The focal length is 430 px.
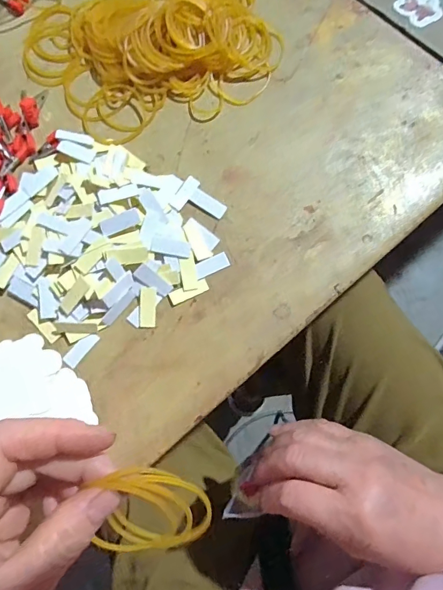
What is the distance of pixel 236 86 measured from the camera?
0.33m

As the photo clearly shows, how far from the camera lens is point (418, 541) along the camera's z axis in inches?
9.79

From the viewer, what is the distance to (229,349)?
0.968ft

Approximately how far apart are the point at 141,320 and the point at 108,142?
0.462ft

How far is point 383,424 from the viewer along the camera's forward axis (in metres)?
0.41

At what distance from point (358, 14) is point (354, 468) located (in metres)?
0.34

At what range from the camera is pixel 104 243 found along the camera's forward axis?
287mm

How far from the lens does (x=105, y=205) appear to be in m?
0.30

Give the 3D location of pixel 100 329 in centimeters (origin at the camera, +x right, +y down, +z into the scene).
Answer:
(-8.5, 2.4, 29.6)

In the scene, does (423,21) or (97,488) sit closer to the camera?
(97,488)

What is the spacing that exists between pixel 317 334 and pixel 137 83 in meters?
0.27

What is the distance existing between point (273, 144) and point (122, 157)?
114mm

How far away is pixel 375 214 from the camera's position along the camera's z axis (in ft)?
1.03

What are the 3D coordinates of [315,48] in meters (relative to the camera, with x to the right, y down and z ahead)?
(0.075, -0.197, 0.339)

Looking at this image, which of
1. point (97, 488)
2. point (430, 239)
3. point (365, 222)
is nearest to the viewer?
point (97, 488)

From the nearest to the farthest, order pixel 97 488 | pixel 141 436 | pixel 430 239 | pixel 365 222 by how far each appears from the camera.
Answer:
pixel 97 488
pixel 141 436
pixel 365 222
pixel 430 239

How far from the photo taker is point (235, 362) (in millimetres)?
293

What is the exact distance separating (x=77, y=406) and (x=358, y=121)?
0.29 metres

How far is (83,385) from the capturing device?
29.1 cm

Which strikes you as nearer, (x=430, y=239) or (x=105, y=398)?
(x=105, y=398)

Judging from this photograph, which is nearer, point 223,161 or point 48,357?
point 48,357

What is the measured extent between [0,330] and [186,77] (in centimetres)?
23.5

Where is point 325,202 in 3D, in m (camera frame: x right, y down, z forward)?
(0.077, -0.069, 0.317)
